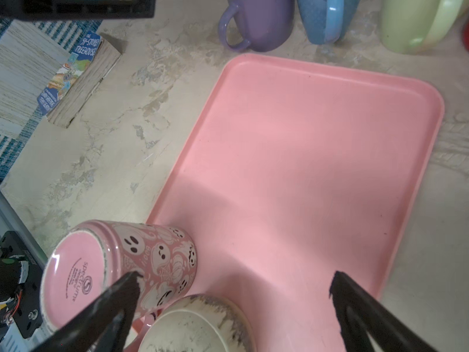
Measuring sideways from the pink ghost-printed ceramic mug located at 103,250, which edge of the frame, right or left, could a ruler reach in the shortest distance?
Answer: left
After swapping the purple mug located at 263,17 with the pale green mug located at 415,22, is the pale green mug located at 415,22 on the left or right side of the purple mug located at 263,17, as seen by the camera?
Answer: left
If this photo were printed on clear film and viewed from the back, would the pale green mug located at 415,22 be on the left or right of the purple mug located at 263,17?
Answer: left
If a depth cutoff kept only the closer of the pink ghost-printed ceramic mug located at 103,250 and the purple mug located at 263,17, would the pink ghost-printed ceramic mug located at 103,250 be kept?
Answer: yes
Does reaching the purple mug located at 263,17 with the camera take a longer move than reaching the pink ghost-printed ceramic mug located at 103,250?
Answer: yes
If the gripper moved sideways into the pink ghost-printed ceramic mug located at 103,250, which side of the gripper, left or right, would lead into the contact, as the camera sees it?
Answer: left
